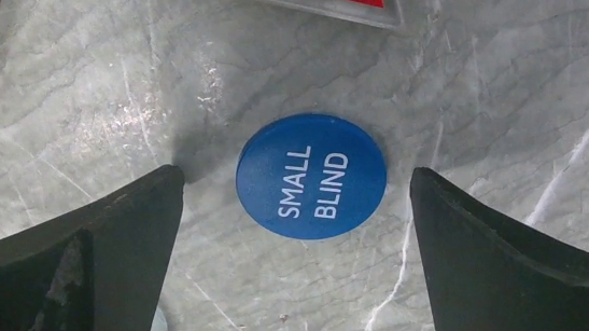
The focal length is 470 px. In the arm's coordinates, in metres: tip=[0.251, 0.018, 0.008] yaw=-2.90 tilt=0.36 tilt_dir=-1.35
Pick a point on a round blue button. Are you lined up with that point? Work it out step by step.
Round blue button: pixel (311, 168)
Where the gripper would land: (294, 173)
Offset right in the picture ≈ 0.006 m
Offset up in the picture ≈ 0.002 m
Picture right, in the arm's axes = (cos(yaw), sin(yaw)) = (cos(-2.90), sin(-2.90)) = (-0.971, -0.239)
Picture up, in the arm's axes = (-sin(yaw), cos(yaw)) = (0.239, -0.971)
Move = offset right × picture right + offset up × picture up = 0.006 × (-0.971, -0.239) + 0.002 × (0.239, -0.971) = (-0.005, -0.003) m
Target = tip + move = (0.251, 0.018) + (-0.005, -0.003) = (0.246, 0.015) m
Distance to move = √((-0.005)² + (-0.003)²) = 0.006 m
Lined up (within 0.02 m)? 0.006 < 0.02, so yes
